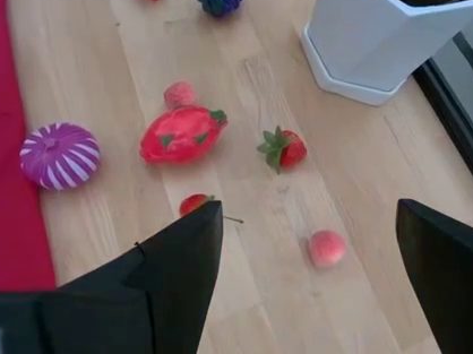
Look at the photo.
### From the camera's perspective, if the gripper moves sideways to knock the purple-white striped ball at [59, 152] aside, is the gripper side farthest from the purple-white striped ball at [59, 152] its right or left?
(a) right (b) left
(a) right

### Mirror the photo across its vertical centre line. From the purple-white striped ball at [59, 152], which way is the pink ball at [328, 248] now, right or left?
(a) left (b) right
(a) left

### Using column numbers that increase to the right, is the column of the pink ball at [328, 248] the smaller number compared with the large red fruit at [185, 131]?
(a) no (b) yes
(a) no

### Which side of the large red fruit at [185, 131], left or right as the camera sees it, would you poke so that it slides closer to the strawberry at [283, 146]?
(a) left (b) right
(a) left

